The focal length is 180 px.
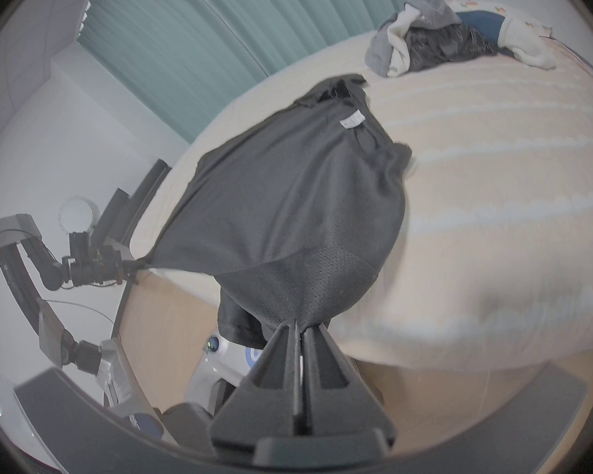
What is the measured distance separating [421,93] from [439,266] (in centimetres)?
25.4

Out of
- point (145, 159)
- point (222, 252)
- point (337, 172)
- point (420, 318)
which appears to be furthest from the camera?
point (145, 159)

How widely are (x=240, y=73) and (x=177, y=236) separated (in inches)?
70.94

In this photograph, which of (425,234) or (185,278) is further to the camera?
(185,278)

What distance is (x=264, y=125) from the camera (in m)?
0.375

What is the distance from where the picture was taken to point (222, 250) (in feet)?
0.733

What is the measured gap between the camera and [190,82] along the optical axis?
1333 millimetres

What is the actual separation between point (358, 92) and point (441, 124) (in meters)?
0.157

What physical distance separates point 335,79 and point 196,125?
2.419 m

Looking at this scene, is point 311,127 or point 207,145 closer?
point 311,127

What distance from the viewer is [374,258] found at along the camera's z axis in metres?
0.117

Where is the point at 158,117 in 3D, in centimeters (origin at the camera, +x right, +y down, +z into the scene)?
(-189.9, -161.7, 174.6)

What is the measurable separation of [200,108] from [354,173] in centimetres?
239.9

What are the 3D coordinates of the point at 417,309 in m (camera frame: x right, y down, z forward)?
(0.079, 0.048, 0.099)

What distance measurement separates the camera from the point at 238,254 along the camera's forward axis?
0.202m

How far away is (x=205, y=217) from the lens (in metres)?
0.297

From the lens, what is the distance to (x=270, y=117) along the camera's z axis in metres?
0.378

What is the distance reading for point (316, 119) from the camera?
0.850ft

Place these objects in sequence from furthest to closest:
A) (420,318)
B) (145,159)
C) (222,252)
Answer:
(145,159)
(222,252)
(420,318)

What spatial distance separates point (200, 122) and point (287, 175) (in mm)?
2439

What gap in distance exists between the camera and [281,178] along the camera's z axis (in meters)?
0.228

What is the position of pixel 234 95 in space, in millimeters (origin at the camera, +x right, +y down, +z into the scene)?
(-645, -1462, 1475)

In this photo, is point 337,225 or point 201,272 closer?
point 337,225
